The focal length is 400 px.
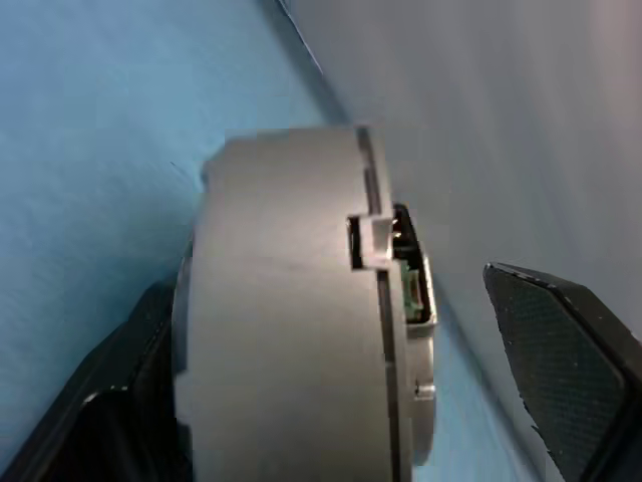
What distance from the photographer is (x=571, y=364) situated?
7.0cm

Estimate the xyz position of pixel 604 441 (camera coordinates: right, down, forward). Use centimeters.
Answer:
(4.5, 3.1, 6.3)

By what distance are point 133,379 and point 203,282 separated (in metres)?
0.02

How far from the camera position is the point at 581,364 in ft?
0.22

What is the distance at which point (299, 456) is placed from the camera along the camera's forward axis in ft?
0.19

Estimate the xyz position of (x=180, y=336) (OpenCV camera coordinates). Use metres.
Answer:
(-0.024, 0.015, 0.066)

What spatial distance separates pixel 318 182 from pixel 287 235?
0.01 metres

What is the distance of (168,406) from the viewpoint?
0.07 metres

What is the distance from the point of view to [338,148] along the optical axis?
0.244 ft

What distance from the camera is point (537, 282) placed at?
3.23 inches

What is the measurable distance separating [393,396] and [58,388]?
0.231 ft

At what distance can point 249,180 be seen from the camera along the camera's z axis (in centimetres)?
7.0

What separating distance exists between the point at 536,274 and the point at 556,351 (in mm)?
20

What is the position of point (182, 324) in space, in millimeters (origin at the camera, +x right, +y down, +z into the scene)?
(-23, 13, 66)

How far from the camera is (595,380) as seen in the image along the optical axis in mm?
64

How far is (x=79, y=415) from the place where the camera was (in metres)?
0.06
